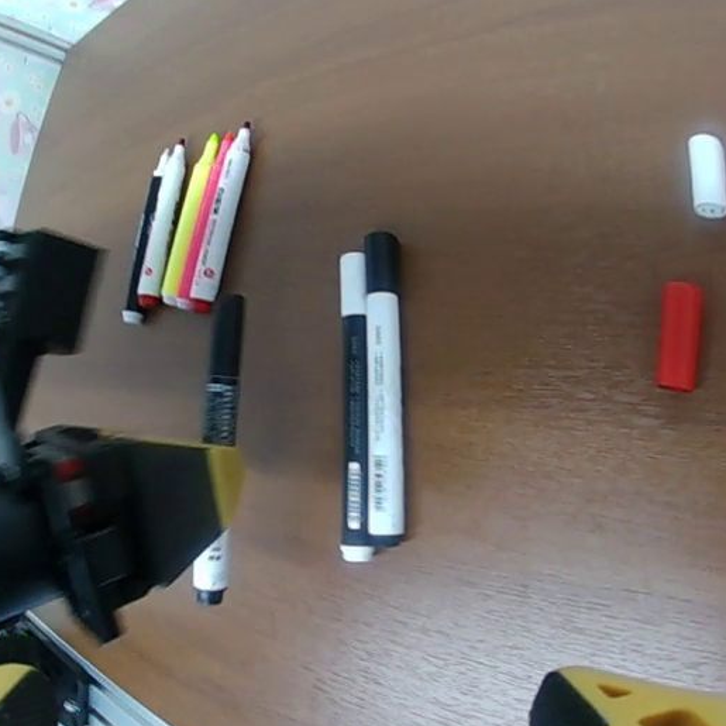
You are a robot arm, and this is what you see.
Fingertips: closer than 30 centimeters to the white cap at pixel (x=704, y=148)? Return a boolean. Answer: true
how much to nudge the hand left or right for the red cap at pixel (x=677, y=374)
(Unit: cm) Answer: 12.7 centimeters right
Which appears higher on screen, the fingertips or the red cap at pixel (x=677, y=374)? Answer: the red cap at pixel (x=677, y=374)
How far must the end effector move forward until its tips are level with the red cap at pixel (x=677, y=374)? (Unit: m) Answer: 0.105 meters
